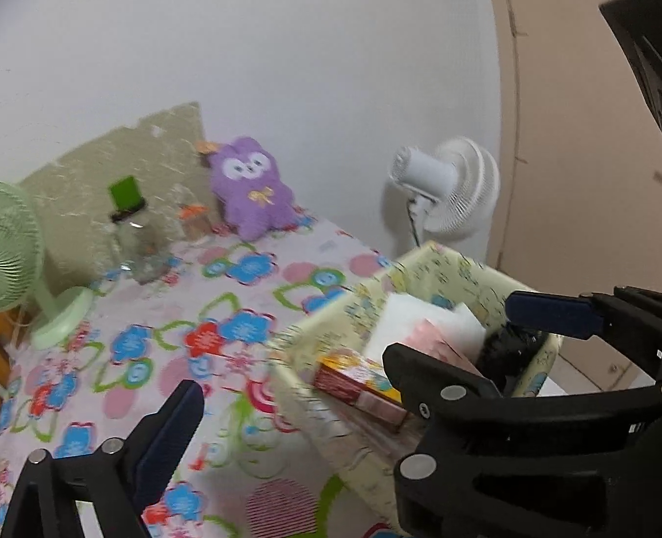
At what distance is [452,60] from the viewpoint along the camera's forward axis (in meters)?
0.768

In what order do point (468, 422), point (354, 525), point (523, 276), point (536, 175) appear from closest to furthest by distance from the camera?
point (468, 422)
point (354, 525)
point (536, 175)
point (523, 276)

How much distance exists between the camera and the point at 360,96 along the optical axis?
68.8cm

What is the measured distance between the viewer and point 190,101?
19.52 inches

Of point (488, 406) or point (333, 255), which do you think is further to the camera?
point (333, 255)

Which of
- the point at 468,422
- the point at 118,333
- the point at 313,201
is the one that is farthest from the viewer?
the point at 313,201

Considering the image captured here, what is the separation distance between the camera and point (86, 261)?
495 mm

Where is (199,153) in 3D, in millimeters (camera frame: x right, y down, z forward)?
(-267, -246, 556)

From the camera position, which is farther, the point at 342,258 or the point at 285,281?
the point at 342,258

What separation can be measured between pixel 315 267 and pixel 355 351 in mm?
229

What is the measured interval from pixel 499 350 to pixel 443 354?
0.046m

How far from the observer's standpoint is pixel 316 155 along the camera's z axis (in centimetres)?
70.2

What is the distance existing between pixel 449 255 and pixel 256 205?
0.369m

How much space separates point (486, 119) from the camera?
963mm

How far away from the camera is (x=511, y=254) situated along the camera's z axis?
45.08 inches

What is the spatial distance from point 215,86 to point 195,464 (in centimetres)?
64.1

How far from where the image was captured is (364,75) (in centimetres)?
66.6

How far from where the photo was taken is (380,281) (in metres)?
0.246

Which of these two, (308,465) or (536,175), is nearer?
(308,465)

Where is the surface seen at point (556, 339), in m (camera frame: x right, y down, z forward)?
(0.166, 0.046, 0.171)

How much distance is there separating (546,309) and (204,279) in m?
0.458

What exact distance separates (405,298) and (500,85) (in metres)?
1.131

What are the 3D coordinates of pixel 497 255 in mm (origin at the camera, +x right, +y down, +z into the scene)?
(751, -74, 1217)
